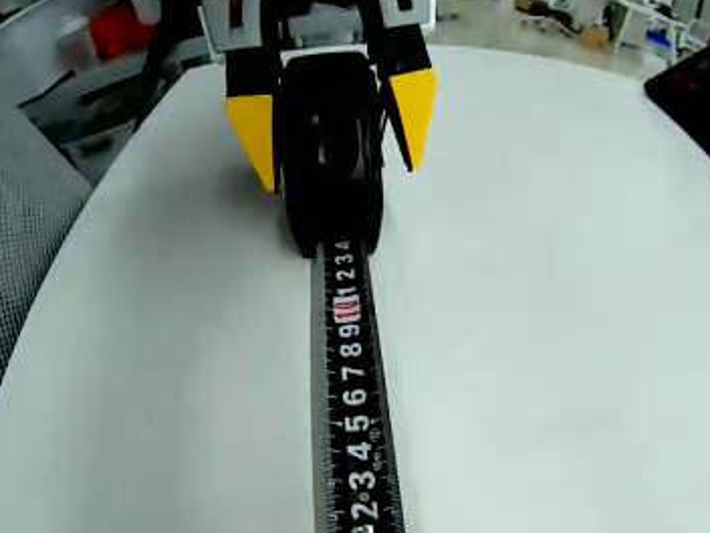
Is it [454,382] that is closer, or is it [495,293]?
[454,382]

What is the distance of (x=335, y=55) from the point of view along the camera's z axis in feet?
0.658

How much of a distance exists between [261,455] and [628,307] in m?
0.180

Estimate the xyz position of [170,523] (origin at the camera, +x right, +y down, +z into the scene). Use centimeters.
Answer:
(-6.7, 8.7, 12.0)

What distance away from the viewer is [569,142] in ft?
0.956

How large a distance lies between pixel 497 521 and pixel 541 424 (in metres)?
0.042

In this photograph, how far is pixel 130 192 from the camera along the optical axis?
0.912 ft

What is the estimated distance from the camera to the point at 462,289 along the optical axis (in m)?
0.191

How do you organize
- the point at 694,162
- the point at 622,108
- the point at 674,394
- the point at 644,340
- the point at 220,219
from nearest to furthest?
the point at 674,394 < the point at 644,340 < the point at 220,219 < the point at 694,162 < the point at 622,108

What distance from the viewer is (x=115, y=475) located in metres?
0.133

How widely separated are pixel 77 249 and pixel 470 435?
0.255 meters

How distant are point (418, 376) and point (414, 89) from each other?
0.128 m

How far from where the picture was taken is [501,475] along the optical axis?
129 millimetres

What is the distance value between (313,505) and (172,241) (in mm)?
169

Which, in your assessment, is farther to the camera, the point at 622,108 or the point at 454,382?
the point at 622,108

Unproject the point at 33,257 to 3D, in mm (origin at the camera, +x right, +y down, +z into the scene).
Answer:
(-226, -18, 241)

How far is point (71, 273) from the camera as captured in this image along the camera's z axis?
221 mm

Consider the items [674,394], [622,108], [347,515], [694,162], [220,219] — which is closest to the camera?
[347,515]

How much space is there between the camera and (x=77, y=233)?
25.2 centimetres

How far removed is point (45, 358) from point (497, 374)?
0.218 metres

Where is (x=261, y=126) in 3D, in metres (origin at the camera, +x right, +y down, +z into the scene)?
(-0.044, -0.068, 0.194)

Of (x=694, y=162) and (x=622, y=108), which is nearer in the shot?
(x=694, y=162)

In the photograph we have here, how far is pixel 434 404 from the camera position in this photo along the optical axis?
0.151 meters
